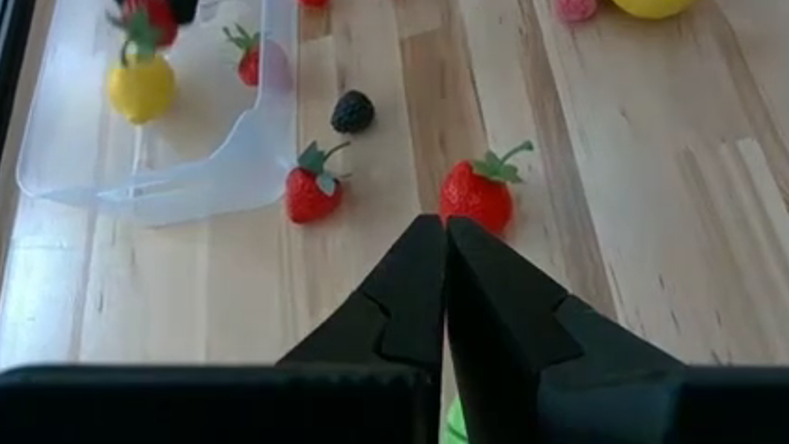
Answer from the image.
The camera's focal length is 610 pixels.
If we want the strawberry at 474,194 and the dark berry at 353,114 less likely to touch, which way should the strawberry at 474,194 be nudged sideways in the picture, right or left?
right
Moving a pointer rightward across the image, is the dark berry reached after the strawberry at 474,194?
no
Turn the image a quarter turn anticlockwise: which of the dark berry or the strawberry at 474,194 is then nearer the left-hand edge?
the dark berry
Scrolling through this picture from its lower end, which of the strawberry at 474,194 or the dark berry do you come across first?
the strawberry
